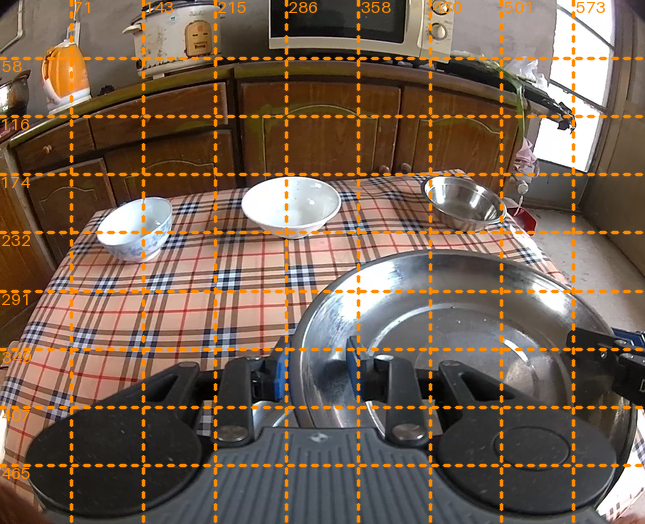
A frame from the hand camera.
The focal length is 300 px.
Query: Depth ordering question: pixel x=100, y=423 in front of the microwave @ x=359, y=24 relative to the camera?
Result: Yes
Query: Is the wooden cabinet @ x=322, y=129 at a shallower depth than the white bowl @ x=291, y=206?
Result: No
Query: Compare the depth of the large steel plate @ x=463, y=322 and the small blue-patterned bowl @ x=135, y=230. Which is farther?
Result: The small blue-patterned bowl
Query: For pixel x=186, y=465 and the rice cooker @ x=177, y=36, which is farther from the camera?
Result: The rice cooker @ x=177, y=36
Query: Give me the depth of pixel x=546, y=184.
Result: 1520 mm
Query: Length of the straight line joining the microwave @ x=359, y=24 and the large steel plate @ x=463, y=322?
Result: 727 mm
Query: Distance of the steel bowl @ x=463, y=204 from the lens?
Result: 549 mm
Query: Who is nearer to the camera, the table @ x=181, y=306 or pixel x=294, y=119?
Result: The table @ x=181, y=306
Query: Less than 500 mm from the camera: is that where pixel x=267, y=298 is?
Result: Yes
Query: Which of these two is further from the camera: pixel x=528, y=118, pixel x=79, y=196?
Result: Pixel x=528, y=118
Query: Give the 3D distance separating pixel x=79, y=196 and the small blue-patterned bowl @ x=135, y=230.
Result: 484 mm
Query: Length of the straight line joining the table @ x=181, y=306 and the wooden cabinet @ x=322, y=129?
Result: 520 mm
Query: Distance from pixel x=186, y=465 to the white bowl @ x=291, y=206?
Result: 492 mm
